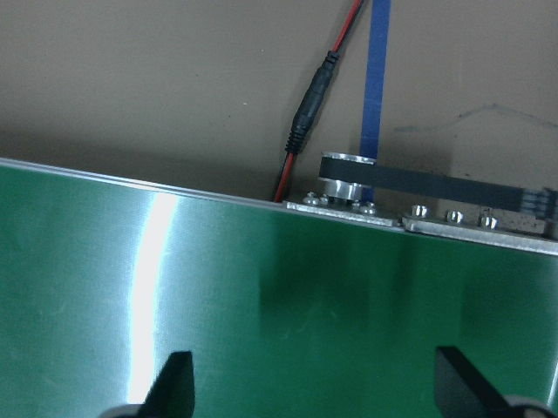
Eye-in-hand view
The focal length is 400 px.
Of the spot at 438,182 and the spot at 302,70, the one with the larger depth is the spot at 302,70.
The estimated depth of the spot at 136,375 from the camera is 0.190 m.
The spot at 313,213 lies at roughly 0.173 m from the camera.
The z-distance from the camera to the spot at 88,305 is 0.190 m.
